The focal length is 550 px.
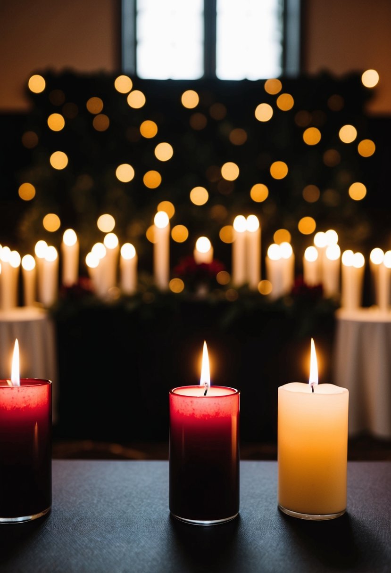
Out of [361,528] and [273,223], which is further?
[273,223]

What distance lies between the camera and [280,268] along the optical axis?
109 inches

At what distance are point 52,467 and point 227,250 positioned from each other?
3.51 metres

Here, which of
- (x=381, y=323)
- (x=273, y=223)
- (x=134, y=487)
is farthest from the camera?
(x=273, y=223)

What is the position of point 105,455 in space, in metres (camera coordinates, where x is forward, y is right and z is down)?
(2.61, -0.43, 0.80)

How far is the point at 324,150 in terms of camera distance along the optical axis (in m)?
4.18

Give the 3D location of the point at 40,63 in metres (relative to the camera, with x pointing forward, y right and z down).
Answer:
(4.45, -1.25, -1.80)

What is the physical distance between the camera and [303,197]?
4105mm

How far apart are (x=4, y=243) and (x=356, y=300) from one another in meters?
2.66

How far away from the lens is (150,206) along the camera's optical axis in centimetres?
410

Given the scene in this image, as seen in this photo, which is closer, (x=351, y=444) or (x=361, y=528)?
(x=361, y=528)

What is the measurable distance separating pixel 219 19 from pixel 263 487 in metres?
4.73

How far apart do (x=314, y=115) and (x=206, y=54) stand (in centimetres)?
113

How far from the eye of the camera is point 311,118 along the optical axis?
420cm

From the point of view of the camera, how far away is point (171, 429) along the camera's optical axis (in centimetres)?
52

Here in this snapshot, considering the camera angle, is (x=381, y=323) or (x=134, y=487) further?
(x=381, y=323)

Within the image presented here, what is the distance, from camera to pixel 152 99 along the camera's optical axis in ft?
13.9

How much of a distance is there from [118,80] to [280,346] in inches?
101

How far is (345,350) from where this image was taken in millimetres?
2645

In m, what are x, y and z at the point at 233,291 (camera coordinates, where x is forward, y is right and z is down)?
(2.72, 0.19, 0.03)

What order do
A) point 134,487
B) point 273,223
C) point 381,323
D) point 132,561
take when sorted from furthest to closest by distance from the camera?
point 273,223, point 381,323, point 134,487, point 132,561

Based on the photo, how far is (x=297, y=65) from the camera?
4543mm

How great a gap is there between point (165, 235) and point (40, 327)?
815mm
